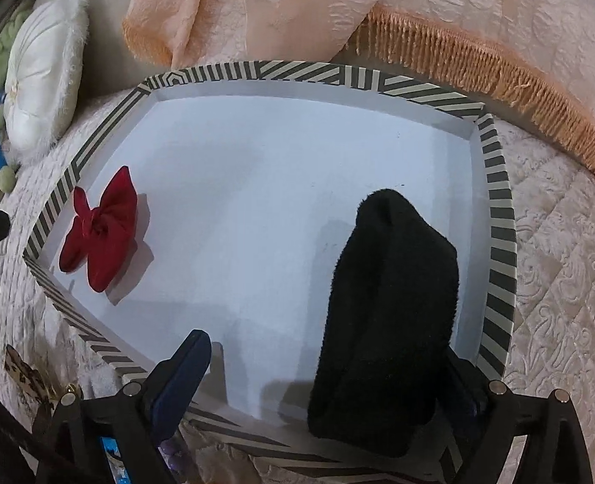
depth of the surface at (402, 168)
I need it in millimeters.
154 millimeters

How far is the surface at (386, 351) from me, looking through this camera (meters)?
0.078 meters

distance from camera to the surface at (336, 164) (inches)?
6.3 inches

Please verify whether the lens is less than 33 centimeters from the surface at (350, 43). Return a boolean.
true

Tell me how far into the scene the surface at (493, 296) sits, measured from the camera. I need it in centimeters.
9.0 centimeters

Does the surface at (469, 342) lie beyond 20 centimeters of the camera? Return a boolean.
false

